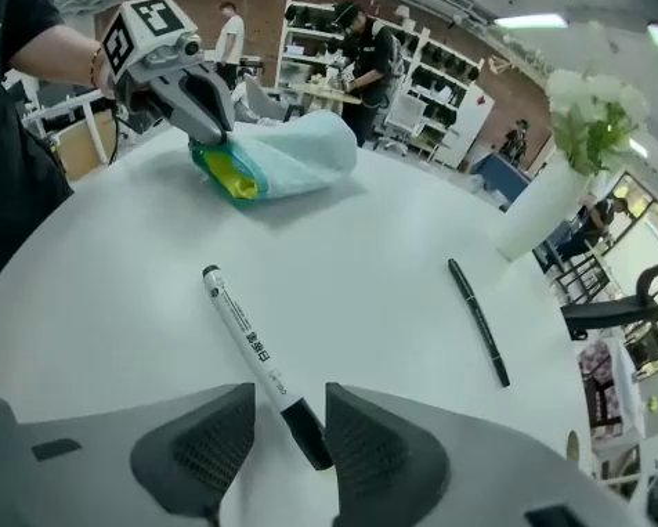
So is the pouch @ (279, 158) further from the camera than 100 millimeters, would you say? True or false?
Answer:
true
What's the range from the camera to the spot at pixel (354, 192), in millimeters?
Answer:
285 millimeters
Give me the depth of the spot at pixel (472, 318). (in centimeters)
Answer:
19.6 centimeters
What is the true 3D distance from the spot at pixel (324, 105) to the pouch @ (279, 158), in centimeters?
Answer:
167.6 centimeters
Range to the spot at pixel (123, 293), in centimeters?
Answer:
11.2 centimeters
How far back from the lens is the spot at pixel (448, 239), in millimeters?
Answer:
278 millimeters
